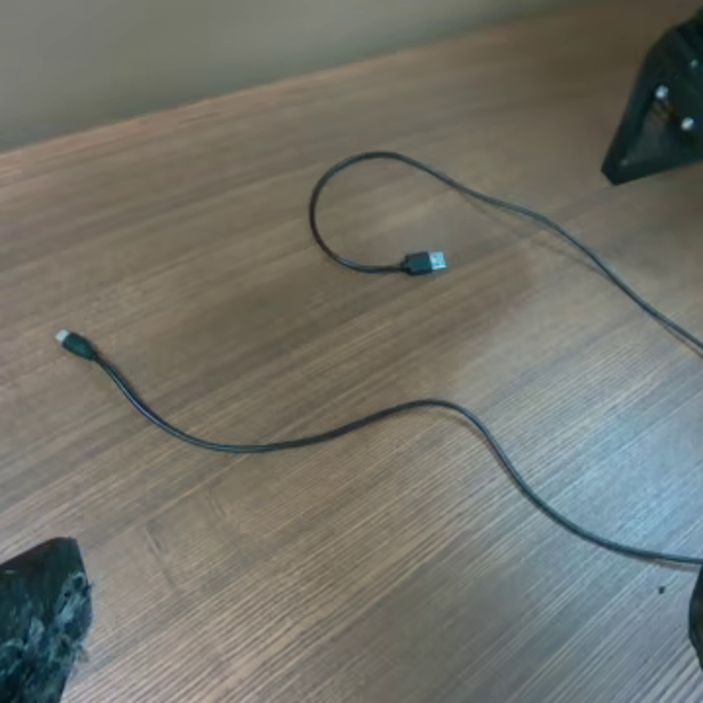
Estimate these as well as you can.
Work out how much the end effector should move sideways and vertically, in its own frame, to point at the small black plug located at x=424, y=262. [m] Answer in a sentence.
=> The in-plane displacement from the gripper axis to the small black plug located at x=424, y=262 amounts to 0.020 m right and 0.071 m down.
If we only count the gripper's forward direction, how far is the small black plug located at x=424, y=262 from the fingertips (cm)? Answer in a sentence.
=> Counting only the direction the gripper points, the small black plug located at x=424, y=262 is ahead of the jaw tips by 37.2 cm.
